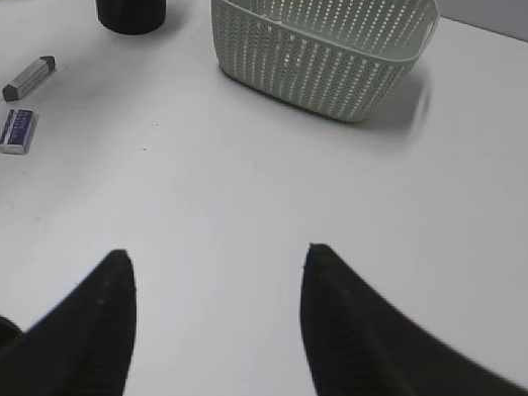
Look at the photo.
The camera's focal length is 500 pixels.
To get my fingers lined up with the eraser located at <20, 120>, which way and how far do I move sideways, in mm? Answer: 172 millimetres to the left.
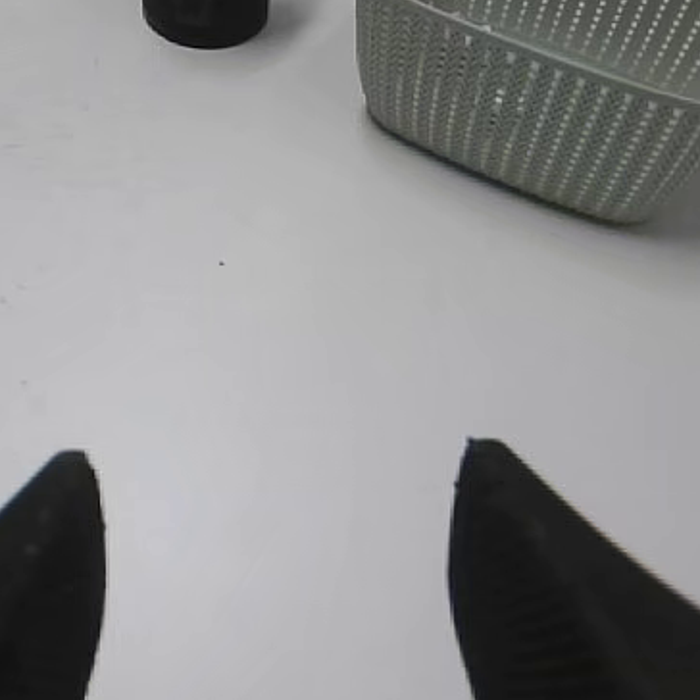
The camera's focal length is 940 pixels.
To get my fingers lined up with the basket located at <572, 97>, which way and how far do I move sideways, in mm? Answer: 138 millimetres to the right.
